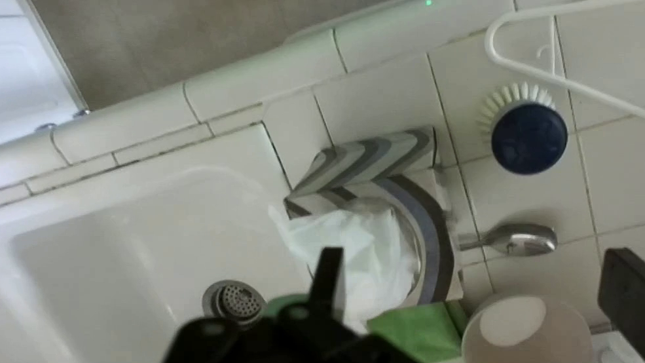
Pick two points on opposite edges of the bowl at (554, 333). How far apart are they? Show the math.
Actual size ≈ 12.1 cm
Opposite edges: (463, 334), (590, 334)
Size in the image = 590 - 463 = 127 px
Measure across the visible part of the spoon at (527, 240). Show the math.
Actual size ≈ 7.7 cm
Opposite edges: (476, 240), (556, 240)
Size in the image = 556 - 476 = 80 px
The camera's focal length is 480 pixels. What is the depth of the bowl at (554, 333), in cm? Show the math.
Depth = focal length · actual size / size in the image = 480 · 12.1 / 127 = 45.7 cm
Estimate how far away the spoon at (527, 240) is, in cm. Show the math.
Depth = focal length · actual size / size in the image = 480 · 7.7 / 80 = 46.2 cm
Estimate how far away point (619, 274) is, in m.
0.15
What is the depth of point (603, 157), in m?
0.45
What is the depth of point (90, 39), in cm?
142.0
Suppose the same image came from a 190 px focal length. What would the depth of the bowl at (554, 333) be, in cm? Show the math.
Depth = focal length · actual size / size in the image = 190 · 12.1 / 127 = 18.1 cm
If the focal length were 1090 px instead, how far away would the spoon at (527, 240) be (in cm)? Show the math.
Depth = focal length · actual size / size in the image = 1090 · 7.7 / 80 = 104.9 cm
